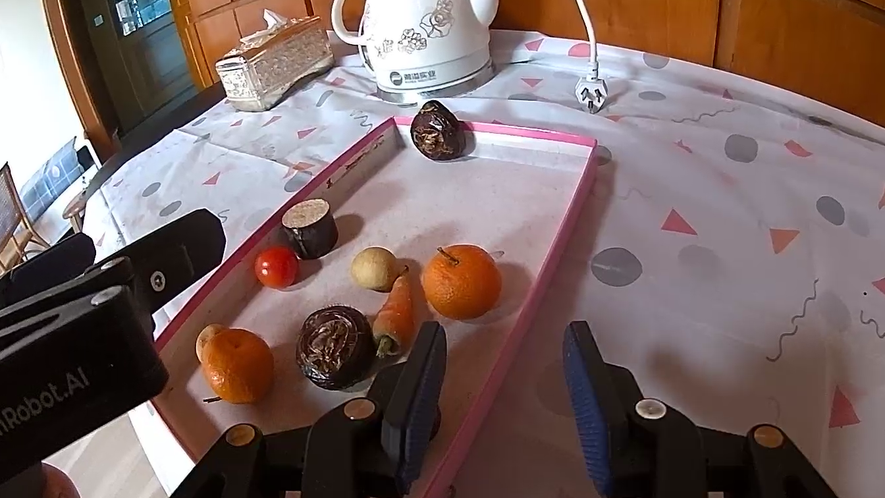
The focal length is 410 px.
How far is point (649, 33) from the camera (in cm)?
43.6
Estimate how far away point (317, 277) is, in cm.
24.0
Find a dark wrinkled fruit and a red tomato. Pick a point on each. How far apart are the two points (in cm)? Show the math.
Dark wrinkled fruit: at (437, 133), depth ≈ 30.4 cm
Red tomato: at (276, 264), depth ≈ 22.1 cm
Difference across the image ≈ 13.0 cm
Depth difference = 30.4 - 22.1 = 8.3 cm
Distance = sqrt(difference across the image^2 + depth difference^2) = sqrt(13.0^2 + 8.3^2) = 15.4 cm
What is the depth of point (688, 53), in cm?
42.5
